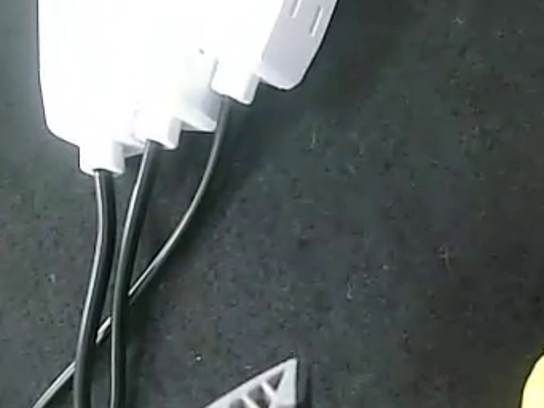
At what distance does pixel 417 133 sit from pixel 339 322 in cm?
5.1

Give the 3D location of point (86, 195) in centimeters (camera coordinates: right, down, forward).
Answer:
(-5.3, -0.2, 21.5)

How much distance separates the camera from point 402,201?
6.94 inches

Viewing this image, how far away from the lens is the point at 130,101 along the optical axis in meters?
0.189

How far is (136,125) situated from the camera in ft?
0.633

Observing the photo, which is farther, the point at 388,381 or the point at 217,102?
the point at 217,102

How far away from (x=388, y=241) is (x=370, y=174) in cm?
1.8

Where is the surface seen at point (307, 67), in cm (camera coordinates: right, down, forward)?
(0.9, -3.6, 19.6)

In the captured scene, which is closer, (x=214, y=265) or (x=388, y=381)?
(x=388, y=381)

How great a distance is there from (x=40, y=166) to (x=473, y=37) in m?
0.130

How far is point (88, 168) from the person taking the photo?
19.7 centimetres

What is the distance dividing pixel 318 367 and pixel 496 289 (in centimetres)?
4.6

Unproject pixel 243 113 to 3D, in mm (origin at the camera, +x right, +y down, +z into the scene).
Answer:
(-8, -24, 202)

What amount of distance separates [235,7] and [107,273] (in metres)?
0.075

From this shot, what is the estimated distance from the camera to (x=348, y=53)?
0.638 ft

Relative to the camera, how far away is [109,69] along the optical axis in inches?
7.43

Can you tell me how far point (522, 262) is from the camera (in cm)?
16.0

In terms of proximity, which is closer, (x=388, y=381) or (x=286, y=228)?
(x=388, y=381)

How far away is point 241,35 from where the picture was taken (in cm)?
17.9

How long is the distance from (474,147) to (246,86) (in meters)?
0.059

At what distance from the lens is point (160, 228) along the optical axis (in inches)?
7.90
